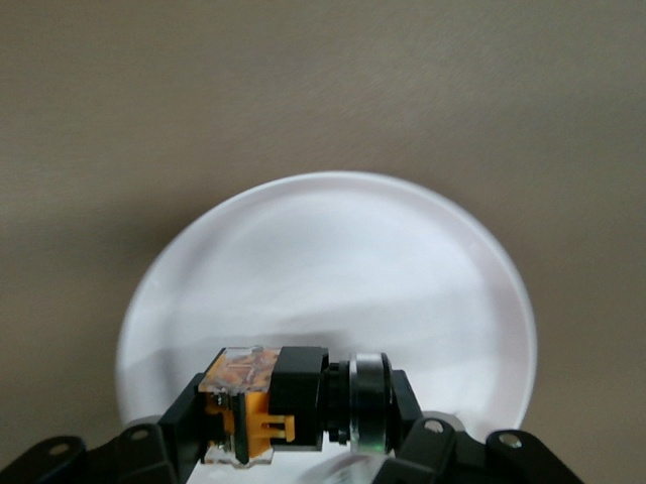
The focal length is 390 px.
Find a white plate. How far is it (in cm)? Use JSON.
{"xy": [341, 261], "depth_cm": 17.7}
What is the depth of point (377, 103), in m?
0.170
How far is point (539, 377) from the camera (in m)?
0.201
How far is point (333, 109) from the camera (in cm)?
16.9
